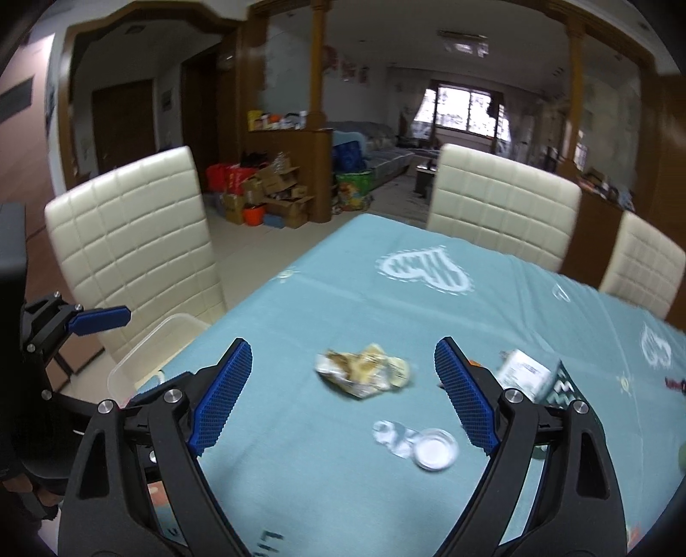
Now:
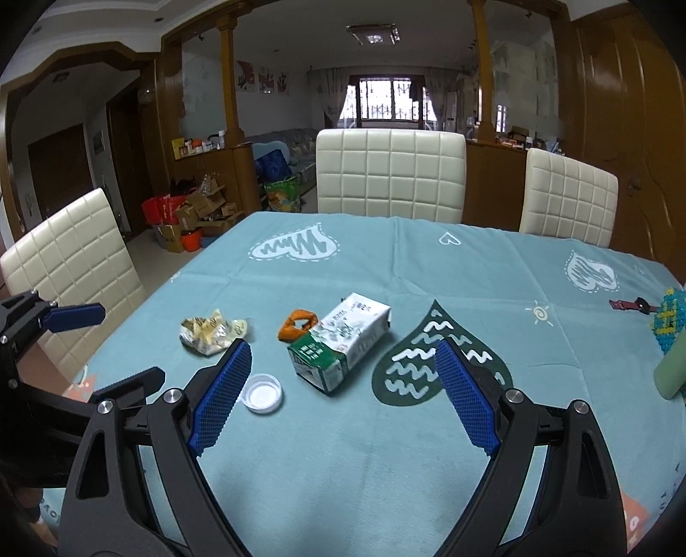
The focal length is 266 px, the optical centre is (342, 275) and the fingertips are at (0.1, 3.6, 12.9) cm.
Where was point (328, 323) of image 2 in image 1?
[503, 381]
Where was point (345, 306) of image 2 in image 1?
[513, 364]
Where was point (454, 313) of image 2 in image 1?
[573, 376]
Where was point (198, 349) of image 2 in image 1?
[350, 390]
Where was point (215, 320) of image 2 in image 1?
[377, 359]
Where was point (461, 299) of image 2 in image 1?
[576, 361]
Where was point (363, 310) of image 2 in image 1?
[530, 372]
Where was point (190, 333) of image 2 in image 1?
[338, 368]
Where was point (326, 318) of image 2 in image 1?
[501, 375]
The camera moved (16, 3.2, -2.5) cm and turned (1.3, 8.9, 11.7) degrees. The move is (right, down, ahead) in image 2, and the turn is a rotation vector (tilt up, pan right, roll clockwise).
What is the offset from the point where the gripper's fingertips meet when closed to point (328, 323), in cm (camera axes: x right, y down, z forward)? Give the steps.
Match in image 1: (503, 381)
Lens distortion: too large to triangulate
Depth ≈ 26.0 cm
Right of the camera = (x - centre x) * depth / focal length = (328 - 342) * 26.0 / 266 = -1.4 cm
Down from the camera = (y - centre y) * depth / focal length = (323 - 275) * 26.0 / 266 = 4.7 cm
Offset = (right, down, depth) - fingertips = (-1.4, 4.7, 26.0) - (0.1, 3.6, 12.9) = (-1.5, 1.1, 13.1) cm
Between the fingers? no
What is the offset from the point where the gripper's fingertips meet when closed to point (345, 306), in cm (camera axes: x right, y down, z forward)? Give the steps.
Match in image 1: (513, 364)
Lens distortion: too large to triangulate
Depth ≈ 28.0 cm
Right of the camera ≈ 0.4 cm
Down from the camera ≈ 3.4 cm
Offset = (right, down, depth) - fingertips = (0.4, 3.4, 28.0) - (0.1, 3.6, 12.9) = (0.3, -0.2, 15.1) cm
Between the fingers? no
